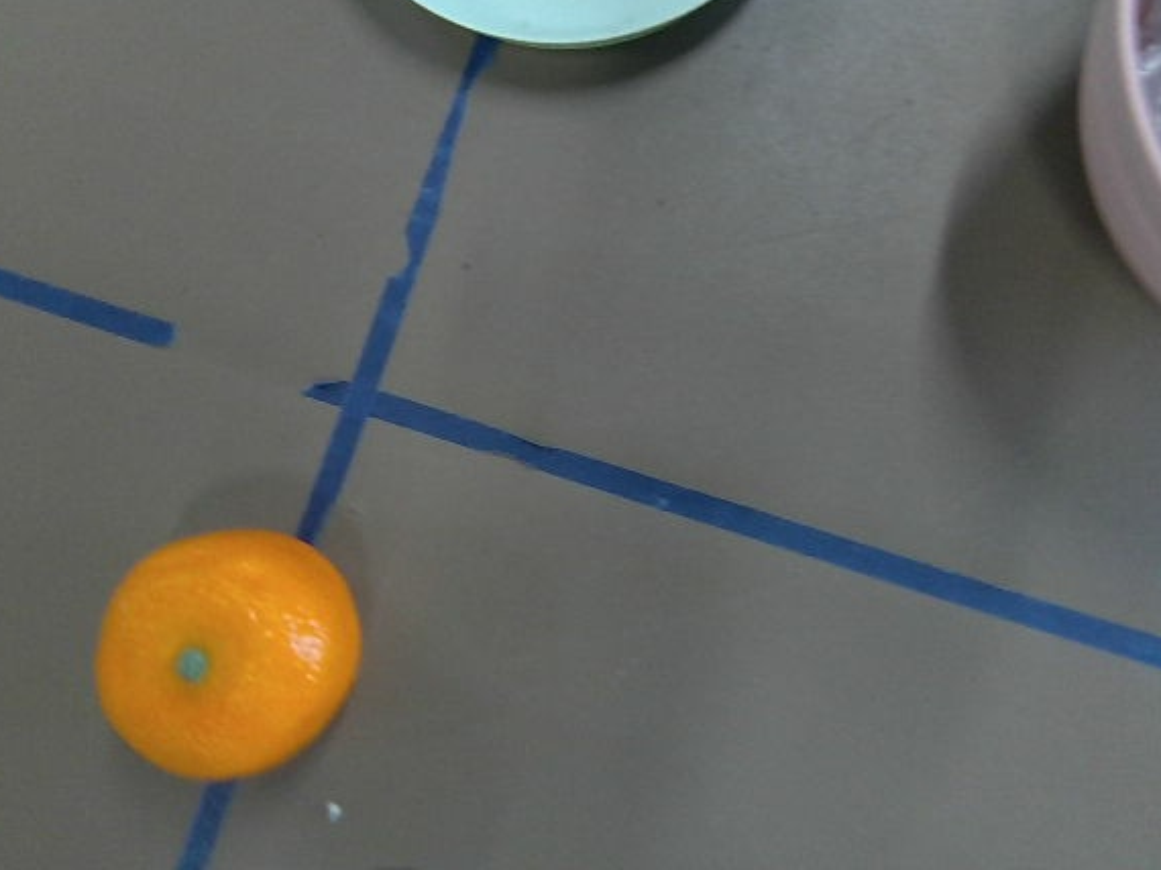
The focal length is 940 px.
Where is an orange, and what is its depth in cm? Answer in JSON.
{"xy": [227, 661], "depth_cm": 27.4}
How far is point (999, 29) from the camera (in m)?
0.35
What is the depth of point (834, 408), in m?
0.33
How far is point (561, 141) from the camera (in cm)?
34.5
